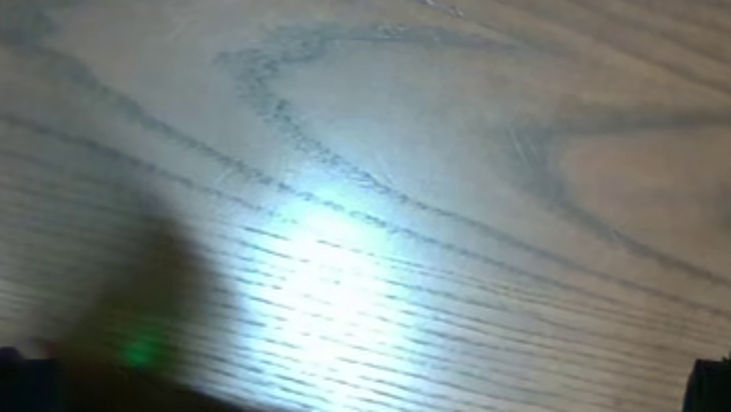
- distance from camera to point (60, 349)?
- 31.0 cm from the camera.
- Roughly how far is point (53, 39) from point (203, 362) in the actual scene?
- Around 15.1 cm.
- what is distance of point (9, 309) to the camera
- It's about 30.2 cm away.
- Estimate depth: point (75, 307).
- Roughly 30.1 cm.
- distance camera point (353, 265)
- Estimated at 29.3 cm.
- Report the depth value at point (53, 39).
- Point (53, 39) sits about 25.5 cm away.
